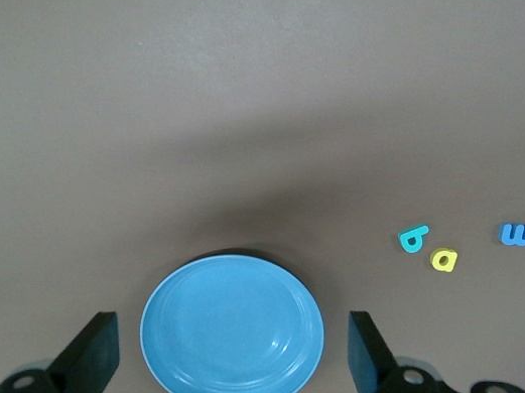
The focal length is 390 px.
Query: left or right for the blue plate at (x=232, y=332)
Result: left
Query: how far do I still have to push forward to be even with the blue plate at (x=232, y=332)
Answer in meters. A rough figure will do. Digits only.
Result: 0.26
Query: How far vertically does the blue plate at (x=232, y=332) sit from the gripper's forward line, in the gripper's own frame, in meters? A rough figure will do. Digits only. Positive means up.
Result: -0.14
